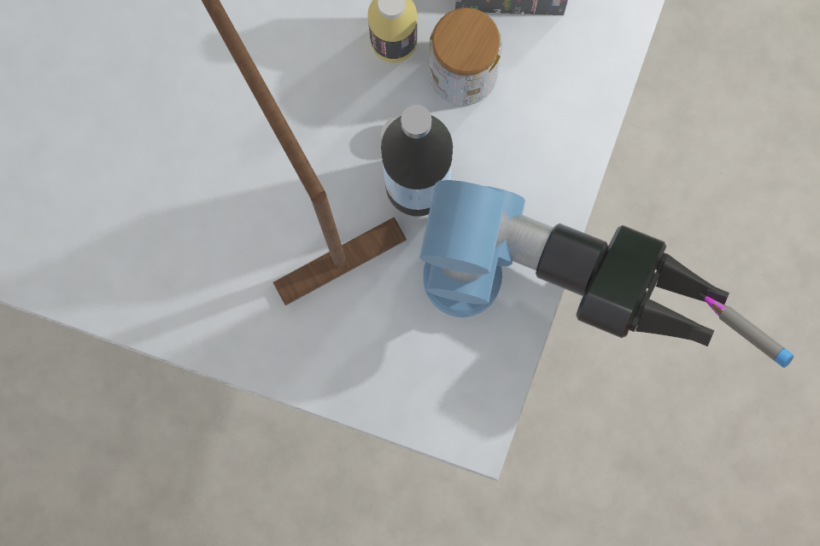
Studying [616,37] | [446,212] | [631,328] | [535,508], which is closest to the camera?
[446,212]

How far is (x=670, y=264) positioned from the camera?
67.79 inches

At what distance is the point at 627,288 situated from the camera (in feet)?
5.511

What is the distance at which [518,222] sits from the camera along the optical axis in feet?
5.643

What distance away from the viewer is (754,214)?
8.243 feet

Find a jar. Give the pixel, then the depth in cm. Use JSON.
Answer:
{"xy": [465, 56], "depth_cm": 171.3}

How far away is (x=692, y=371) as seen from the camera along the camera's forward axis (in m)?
2.474

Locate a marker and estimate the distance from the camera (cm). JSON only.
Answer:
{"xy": [750, 332], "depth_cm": 168.2}

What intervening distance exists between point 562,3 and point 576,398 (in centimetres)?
83.8

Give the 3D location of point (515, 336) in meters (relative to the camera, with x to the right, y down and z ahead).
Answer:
(0.122, 0.073, 1.796)

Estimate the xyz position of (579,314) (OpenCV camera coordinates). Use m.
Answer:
(0.182, 0.044, 1.670)

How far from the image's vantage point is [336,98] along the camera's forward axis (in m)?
1.842

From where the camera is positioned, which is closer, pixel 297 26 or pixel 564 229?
pixel 564 229

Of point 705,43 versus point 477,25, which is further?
point 705,43

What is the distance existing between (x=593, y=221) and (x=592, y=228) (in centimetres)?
1.1

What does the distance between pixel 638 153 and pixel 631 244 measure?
823 millimetres

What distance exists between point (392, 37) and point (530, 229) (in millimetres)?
270

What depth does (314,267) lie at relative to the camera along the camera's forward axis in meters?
1.799

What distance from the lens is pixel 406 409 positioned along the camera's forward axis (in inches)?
70.23
